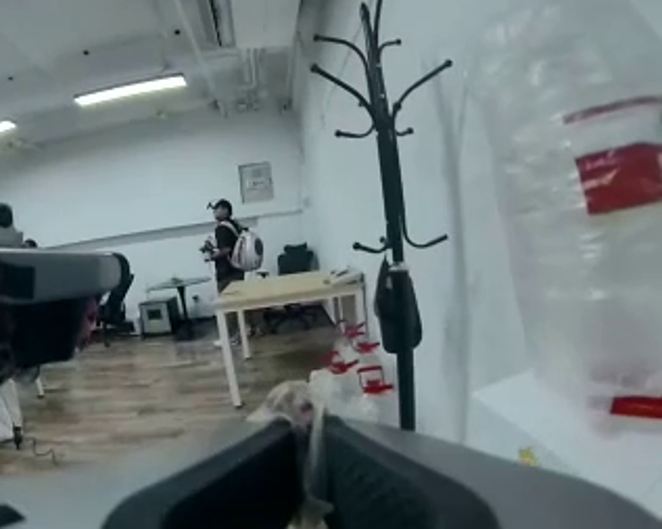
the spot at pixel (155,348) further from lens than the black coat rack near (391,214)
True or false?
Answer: True.
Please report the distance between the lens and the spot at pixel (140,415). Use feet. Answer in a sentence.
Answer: Measured from the camera, the spot at pixel (140,415) is 6.3 feet away.
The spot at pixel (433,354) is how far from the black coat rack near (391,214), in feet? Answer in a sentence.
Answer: The distance separating the black coat rack near (391,214) and the spot at pixel (433,354) is roughly 2.2 feet.
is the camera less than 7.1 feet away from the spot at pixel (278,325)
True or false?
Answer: False.
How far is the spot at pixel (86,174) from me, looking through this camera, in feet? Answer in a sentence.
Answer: The photo places the spot at pixel (86,174) at a depth of 12.4 feet.
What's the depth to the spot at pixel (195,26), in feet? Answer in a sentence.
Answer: The distance between the camera and the spot at pixel (195,26) comes out to 7.9 feet.
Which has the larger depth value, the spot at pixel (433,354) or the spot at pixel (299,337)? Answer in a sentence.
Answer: In terms of distance to the camera, between the spot at pixel (433,354) and the spot at pixel (299,337) the larger belongs to the spot at pixel (299,337).
